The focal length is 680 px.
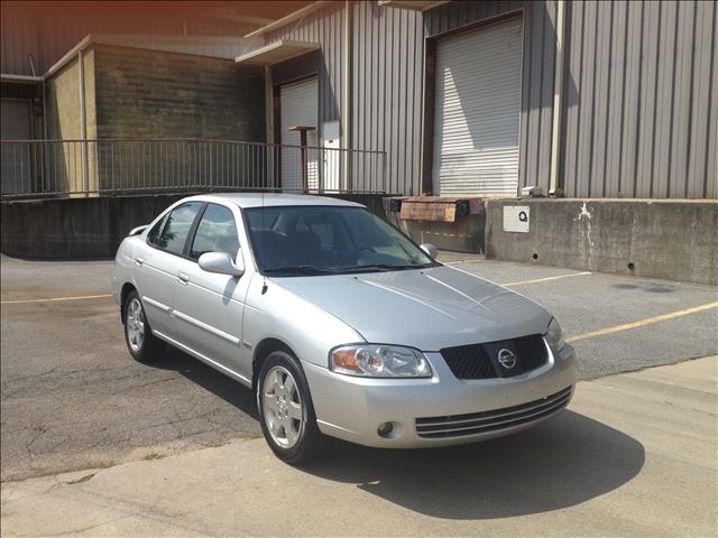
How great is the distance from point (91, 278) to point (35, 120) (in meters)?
13.8

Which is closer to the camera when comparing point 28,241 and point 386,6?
point 28,241

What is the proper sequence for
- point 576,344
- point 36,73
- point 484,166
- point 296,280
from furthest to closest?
point 36,73
point 484,166
point 576,344
point 296,280

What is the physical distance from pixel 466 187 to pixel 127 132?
9.29 metres

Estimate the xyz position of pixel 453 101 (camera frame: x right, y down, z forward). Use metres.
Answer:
(2.16, -3.81, 15.38)

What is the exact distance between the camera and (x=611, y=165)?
1159 centimetres

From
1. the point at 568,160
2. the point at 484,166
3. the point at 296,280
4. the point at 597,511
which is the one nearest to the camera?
the point at 597,511

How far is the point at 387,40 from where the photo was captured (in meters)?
16.7

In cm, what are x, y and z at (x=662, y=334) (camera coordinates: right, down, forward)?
(317, 69, 706)

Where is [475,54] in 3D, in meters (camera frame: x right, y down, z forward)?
(2.53, -4.68, 14.74)

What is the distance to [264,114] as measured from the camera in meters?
21.2

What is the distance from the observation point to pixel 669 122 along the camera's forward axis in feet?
35.2

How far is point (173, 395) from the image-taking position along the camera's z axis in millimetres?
5148

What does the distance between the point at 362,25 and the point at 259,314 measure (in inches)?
587

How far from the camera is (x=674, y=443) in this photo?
434 cm

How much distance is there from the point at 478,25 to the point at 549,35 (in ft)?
7.34

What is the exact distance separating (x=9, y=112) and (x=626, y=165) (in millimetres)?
19739

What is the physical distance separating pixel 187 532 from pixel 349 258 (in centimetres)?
231

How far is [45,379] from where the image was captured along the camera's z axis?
5387mm

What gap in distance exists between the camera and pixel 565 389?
404 centimetres

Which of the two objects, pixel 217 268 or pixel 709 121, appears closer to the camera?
pixel 217 268

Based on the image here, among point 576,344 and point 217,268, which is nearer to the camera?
point 217,268

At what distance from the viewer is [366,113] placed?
17.7 meters
